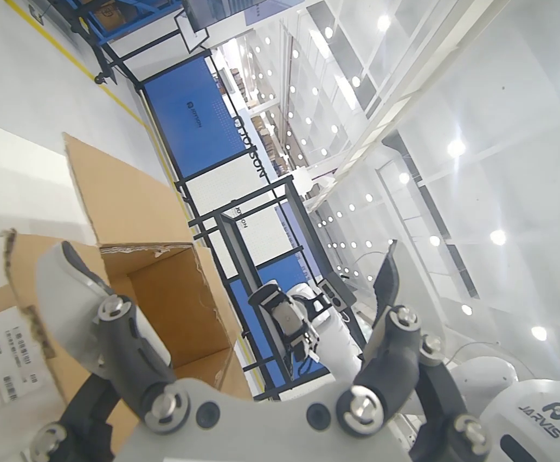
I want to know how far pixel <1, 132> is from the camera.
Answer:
I'd estimate 0.34 metres.
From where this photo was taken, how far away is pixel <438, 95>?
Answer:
Roughly 4.49 metres from the viewpoint.
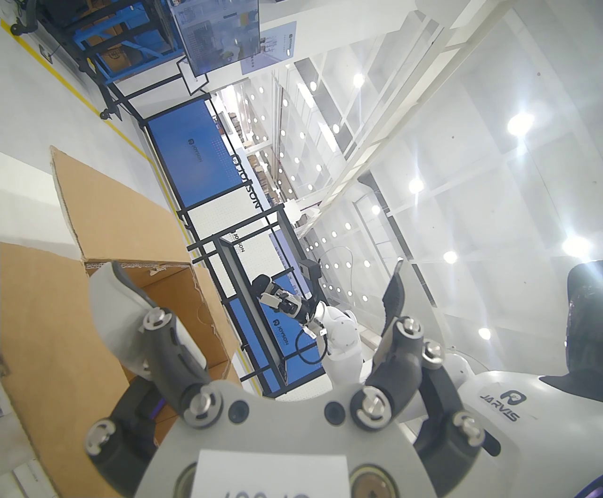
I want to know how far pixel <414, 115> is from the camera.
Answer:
I'd estimate 4.24 metres.
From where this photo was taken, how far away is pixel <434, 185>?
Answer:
Roughly 4.43 metres from the viewpoint.
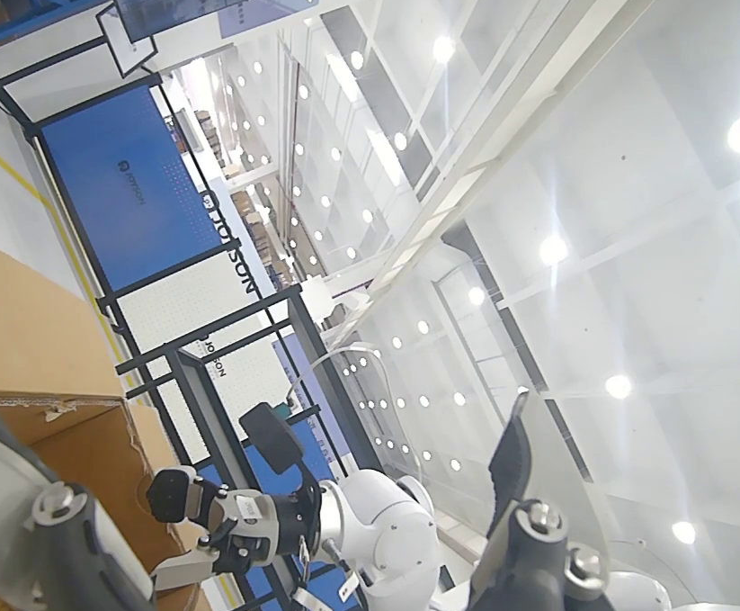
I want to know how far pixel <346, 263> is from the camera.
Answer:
I'd estimate 6.68 metres.
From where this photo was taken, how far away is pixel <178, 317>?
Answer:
Roughly 3.14 metres from the viewpoint.
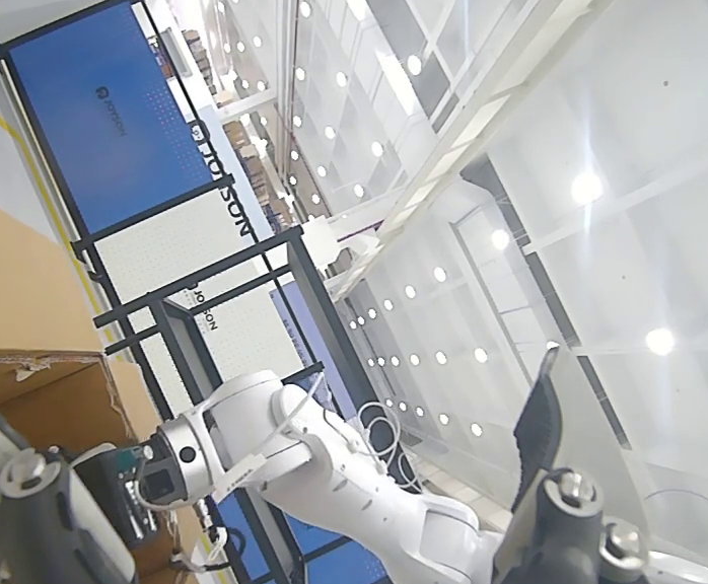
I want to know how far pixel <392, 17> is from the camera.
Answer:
I'd estimate 5.35 metres.
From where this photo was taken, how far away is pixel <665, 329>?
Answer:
Roughly 4.90 metres from the viewpoint.
